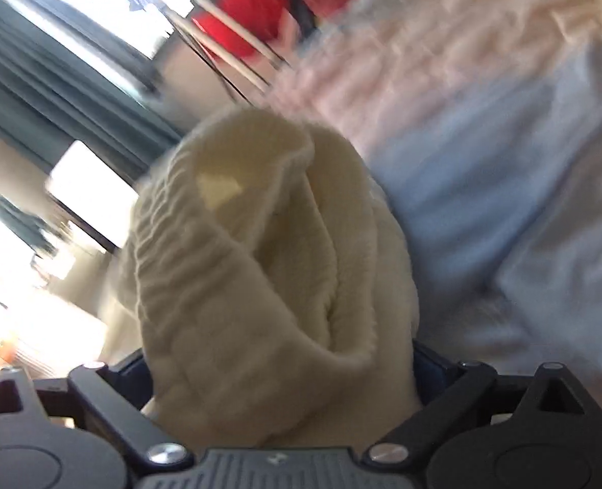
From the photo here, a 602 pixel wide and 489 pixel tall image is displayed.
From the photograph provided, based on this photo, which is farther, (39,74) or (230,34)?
(39,74)

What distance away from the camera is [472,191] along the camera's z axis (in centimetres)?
20.9

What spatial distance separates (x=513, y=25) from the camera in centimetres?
25.7

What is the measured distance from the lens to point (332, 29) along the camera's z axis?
0.514m

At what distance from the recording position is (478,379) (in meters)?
0.082

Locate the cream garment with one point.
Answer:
[253, 254]

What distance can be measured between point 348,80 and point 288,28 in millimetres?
1037

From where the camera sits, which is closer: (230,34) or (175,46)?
(230,34)

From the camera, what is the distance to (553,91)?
0.643 feet

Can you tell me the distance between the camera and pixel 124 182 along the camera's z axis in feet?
4.926

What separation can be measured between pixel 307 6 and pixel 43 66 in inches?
51.31

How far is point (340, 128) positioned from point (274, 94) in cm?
22.3

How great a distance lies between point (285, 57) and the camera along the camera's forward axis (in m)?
1.302

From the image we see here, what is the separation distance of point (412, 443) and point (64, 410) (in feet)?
0.260

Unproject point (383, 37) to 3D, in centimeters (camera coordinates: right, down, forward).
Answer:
(10.5, -25.7, 41.8)

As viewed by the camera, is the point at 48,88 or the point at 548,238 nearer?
the point at 548,238

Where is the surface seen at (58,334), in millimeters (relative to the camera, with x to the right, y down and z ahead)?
(-887, 327, 1169)

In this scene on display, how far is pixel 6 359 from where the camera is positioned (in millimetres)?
980
